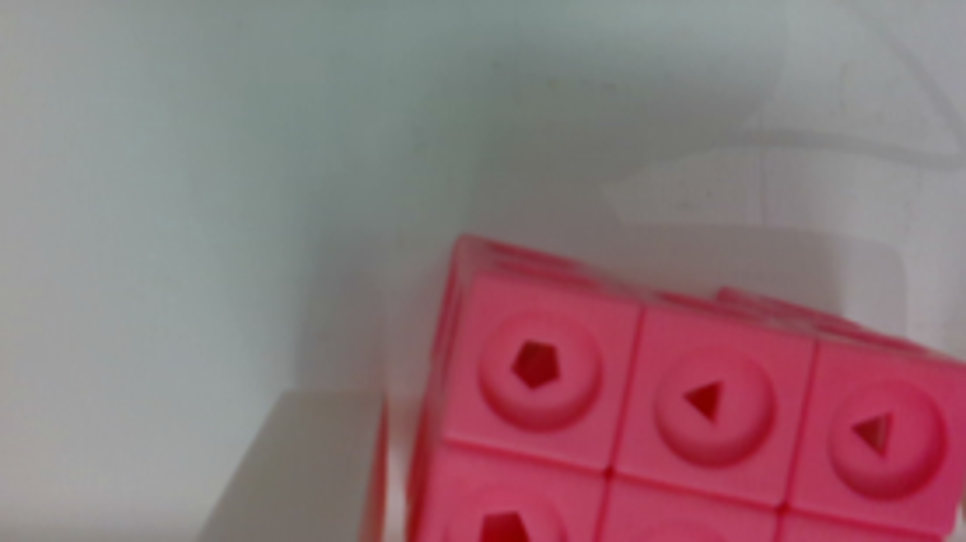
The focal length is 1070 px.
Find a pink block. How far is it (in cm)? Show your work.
Location: (883, 456)
Endpoints: (871, 523), (902, 348)
Size in pixels = √((902 − 871)² + (523 − 348)²) = 178 px
True size ≈ 2.0 cm
Depth = focal length × true size / size in pixels = 1070 × 2.0 / 178 = 12.0 cm
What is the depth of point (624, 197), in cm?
15.7
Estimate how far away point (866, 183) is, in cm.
15.8
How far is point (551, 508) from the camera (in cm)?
12.1
